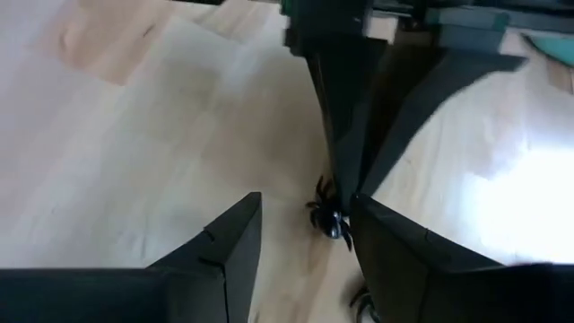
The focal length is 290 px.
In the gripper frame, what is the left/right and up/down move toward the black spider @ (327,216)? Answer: 0.3 inches right and 0.4 inches down, roughly.
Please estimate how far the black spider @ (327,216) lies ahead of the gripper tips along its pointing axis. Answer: The black spider @ (327,216): 0.5 inches.
